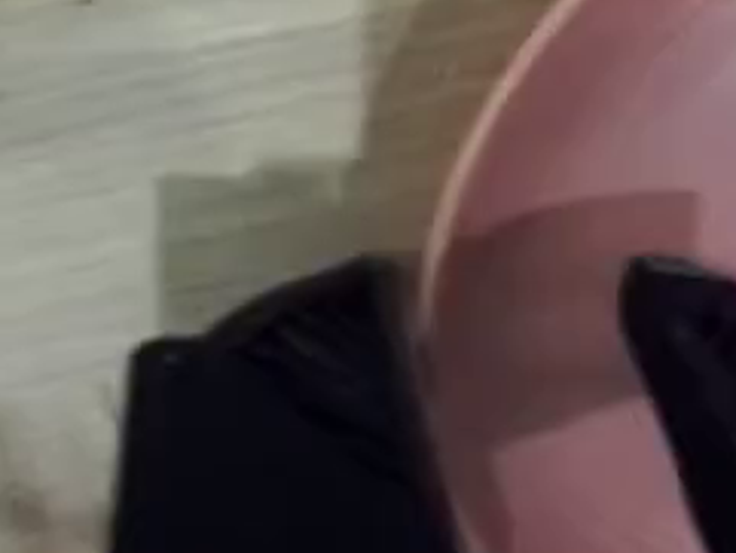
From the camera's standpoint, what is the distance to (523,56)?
193mm

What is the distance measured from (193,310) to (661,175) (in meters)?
0.089

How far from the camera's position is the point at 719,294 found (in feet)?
0.616

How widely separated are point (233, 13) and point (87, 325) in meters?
0.066

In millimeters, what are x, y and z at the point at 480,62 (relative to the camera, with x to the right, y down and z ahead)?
(20, -39, 202)

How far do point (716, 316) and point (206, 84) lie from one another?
9.4 centimetres

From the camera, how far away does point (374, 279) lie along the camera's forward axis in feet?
0.598

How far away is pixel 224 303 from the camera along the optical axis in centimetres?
21.3

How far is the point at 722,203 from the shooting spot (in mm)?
207

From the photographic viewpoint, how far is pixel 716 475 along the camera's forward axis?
17.0 centimetres

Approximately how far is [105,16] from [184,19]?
0.55 inches

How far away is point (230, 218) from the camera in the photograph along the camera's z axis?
206 millimetres

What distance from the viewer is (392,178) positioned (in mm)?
207

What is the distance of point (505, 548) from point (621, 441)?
0.030 meters

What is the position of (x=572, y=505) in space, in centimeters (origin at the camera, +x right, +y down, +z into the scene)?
(3.7, 4.2, 21.3)

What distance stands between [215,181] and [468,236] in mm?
47

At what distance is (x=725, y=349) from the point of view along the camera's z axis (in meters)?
0.180

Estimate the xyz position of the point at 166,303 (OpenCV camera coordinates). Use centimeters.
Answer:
(-3.9, 0.5, 21.1)
